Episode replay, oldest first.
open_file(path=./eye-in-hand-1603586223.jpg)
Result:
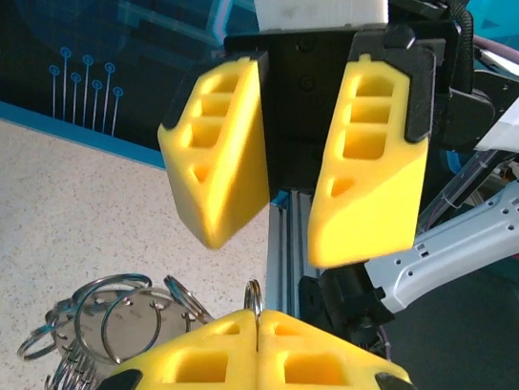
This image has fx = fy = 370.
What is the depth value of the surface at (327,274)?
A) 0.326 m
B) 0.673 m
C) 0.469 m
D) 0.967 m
C
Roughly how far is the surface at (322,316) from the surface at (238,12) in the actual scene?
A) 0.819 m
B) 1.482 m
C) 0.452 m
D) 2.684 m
C
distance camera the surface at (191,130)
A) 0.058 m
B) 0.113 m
B
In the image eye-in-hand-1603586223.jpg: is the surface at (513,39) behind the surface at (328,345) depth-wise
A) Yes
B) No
A
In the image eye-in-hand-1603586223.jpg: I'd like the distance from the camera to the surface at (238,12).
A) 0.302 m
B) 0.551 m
B
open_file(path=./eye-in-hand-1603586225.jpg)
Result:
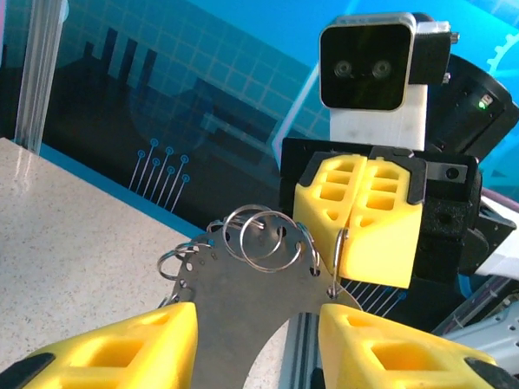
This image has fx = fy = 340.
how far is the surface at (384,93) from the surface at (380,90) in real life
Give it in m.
0.003 m
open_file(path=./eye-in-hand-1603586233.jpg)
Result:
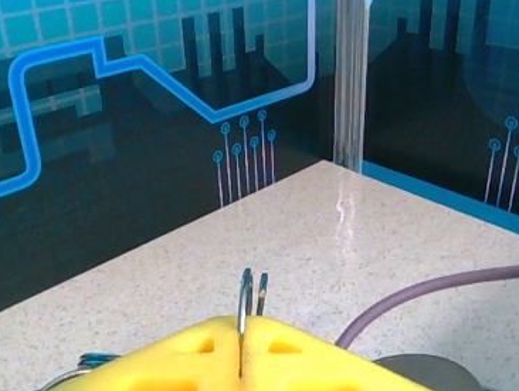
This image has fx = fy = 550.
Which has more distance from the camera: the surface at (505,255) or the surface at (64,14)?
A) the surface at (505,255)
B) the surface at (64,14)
A
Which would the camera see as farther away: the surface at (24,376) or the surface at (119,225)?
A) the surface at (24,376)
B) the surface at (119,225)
B
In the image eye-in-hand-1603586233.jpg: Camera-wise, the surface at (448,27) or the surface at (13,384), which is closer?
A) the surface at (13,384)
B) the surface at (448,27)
A
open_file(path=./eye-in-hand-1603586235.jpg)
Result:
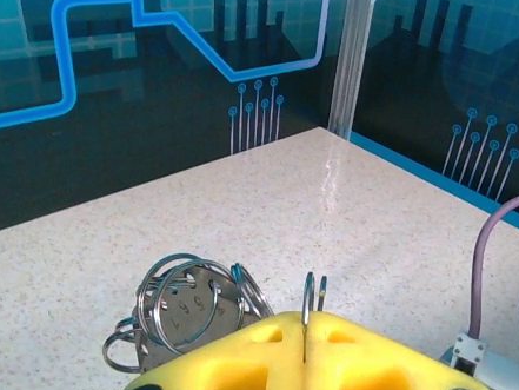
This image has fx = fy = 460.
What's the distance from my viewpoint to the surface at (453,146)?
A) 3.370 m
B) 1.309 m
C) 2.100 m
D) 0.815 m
D
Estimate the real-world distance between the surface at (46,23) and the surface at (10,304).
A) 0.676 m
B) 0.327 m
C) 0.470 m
B
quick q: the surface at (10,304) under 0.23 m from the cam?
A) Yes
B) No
B
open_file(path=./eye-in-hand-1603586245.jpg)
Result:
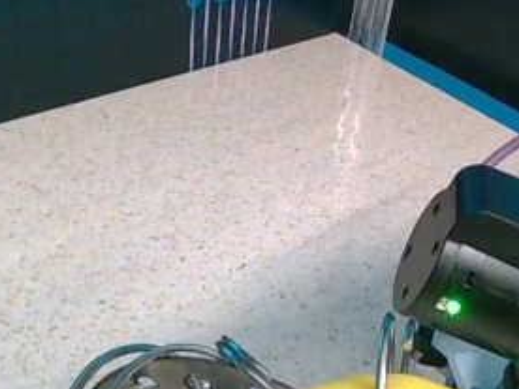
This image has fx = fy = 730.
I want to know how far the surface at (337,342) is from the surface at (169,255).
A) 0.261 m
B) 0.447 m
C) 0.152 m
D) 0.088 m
C
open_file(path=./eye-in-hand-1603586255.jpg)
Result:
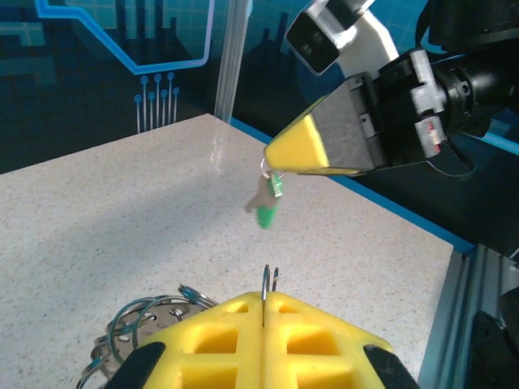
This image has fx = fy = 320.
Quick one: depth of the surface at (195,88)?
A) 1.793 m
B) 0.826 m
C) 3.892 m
B
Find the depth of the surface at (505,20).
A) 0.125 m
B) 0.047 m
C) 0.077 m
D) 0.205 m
D
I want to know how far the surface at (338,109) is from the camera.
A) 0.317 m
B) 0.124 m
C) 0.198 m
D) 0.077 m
C
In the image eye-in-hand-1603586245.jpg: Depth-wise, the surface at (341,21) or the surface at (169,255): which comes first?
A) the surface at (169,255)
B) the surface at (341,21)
A
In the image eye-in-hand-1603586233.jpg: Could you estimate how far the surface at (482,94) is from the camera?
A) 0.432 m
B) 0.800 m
B
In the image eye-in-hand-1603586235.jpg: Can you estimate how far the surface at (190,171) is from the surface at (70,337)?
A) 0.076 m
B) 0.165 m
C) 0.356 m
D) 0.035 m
C
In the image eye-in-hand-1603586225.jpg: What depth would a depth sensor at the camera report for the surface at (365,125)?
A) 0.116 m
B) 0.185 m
B
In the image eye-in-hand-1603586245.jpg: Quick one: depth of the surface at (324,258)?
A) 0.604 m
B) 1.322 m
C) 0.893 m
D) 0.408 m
A
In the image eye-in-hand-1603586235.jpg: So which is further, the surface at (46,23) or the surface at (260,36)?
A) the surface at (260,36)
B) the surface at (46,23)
A
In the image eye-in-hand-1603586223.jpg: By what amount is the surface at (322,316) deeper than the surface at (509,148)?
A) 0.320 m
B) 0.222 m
B
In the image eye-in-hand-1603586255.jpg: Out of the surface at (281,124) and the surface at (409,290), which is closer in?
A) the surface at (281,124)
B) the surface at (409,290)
B
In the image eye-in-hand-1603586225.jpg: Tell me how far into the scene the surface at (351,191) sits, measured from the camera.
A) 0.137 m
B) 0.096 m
A
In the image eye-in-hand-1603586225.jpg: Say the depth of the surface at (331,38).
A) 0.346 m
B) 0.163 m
B
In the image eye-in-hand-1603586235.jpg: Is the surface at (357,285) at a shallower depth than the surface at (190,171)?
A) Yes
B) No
A
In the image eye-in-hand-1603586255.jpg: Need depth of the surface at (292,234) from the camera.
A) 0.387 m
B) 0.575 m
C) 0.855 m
B
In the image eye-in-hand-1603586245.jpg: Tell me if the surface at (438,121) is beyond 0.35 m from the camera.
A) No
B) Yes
B
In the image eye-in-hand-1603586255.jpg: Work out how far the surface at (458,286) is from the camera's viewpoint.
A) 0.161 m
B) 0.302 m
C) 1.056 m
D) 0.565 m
D
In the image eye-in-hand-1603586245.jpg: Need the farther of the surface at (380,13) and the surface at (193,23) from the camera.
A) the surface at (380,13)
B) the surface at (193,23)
A
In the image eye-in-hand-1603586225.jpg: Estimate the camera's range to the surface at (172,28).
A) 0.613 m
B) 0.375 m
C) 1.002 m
A
